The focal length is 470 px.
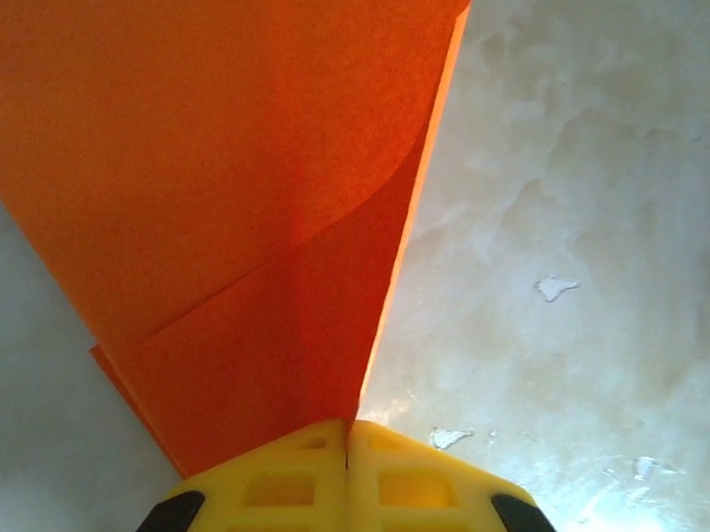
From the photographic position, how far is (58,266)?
0.259ft

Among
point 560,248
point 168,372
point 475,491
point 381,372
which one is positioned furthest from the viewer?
point 560,248

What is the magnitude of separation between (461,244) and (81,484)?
96mm

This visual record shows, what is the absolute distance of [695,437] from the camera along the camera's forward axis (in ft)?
0.537

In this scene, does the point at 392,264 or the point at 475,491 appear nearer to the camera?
the point at 475,491

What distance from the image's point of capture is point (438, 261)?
0.379ft

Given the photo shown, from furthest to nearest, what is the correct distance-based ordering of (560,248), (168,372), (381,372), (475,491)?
(560,248) > (381,372) > (168,372) > (475,491)

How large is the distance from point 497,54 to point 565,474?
4.73 inches

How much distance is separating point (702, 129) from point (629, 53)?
45mm

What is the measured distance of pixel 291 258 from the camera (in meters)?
0.098

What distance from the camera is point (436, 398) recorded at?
0.377 ft

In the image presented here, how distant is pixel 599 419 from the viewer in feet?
0.464

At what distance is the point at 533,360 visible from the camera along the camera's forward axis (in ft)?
0.425

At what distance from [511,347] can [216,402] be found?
78 millimetres

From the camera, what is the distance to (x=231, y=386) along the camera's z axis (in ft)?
0.303

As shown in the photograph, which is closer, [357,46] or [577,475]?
[357,46]

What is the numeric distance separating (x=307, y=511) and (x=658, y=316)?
0.146m

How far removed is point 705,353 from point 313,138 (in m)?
0.162

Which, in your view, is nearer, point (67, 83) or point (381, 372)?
point (67, 83)

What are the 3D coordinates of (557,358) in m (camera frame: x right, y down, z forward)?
(0.058, 0.026, 0.134)

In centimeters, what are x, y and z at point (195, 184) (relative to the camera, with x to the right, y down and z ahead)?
(-3.1, -1.6, 8.8)

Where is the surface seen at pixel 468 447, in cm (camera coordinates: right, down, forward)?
(2.9, 4.7, 11.9)

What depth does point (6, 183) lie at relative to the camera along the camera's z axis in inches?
2.96
